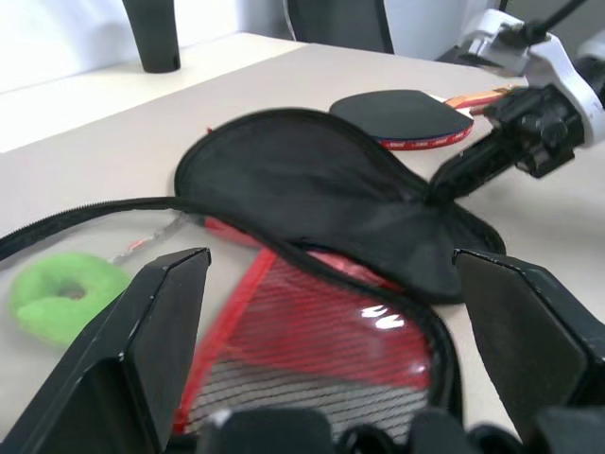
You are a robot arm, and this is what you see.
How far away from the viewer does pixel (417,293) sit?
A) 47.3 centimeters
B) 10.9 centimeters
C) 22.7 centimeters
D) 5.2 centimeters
C) 22.7 centimeters
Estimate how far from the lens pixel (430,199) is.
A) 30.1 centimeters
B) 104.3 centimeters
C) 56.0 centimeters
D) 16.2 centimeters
A) 30.1 centimeters
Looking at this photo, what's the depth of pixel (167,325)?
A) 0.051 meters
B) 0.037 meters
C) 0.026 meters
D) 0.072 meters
D) 0.072 meters
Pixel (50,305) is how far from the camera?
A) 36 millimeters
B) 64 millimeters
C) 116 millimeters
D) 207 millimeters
D) 207 millimeters
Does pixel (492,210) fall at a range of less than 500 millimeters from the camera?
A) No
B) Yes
B) Yes
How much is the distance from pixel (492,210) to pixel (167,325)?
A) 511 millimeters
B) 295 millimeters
B) 295 millimeters
